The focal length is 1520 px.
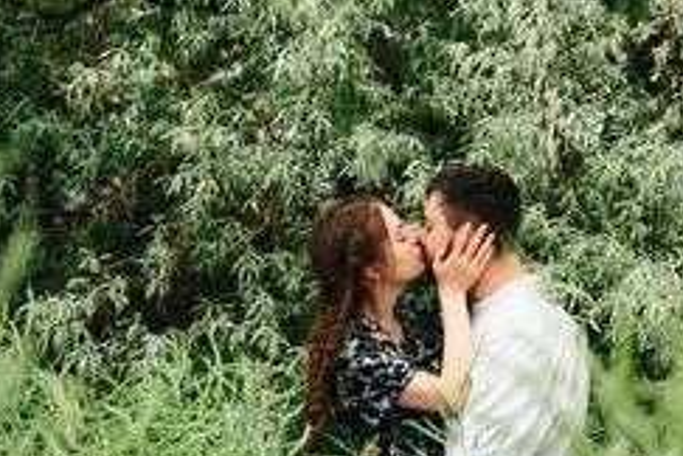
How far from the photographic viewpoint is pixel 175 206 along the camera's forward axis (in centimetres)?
642

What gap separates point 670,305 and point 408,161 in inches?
54.9

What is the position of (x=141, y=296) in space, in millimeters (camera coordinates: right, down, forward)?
(-870, 297, 6696)

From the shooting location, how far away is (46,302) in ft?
19.8

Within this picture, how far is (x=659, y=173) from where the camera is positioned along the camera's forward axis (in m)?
5.56

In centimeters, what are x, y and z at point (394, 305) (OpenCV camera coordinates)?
(15, 22, 431)

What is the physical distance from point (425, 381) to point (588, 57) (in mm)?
2656

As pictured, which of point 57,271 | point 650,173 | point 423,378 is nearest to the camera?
point 423,378

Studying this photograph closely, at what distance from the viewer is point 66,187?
22.5 feet

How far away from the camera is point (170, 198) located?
6876 mm

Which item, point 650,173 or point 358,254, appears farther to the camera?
point 650,173

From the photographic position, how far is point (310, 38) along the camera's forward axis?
5.81m

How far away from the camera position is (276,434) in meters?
3.29

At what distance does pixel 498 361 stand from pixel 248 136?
2.97 metres

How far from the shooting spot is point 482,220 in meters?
3.86

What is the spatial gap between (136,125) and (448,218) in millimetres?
2681

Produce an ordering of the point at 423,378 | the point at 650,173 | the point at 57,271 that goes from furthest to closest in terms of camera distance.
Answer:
1. the point at 57,271
2. the point at 650,173
3. the point at 423,378

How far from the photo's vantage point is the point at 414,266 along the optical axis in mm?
4084

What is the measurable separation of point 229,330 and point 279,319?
0.23 metres

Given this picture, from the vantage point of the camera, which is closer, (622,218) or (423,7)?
(622,218)

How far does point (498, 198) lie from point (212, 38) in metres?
2.79

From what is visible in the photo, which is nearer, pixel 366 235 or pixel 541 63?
pixel 366 235

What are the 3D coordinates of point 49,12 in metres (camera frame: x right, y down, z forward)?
(-1.35, -0.99, 7.00)
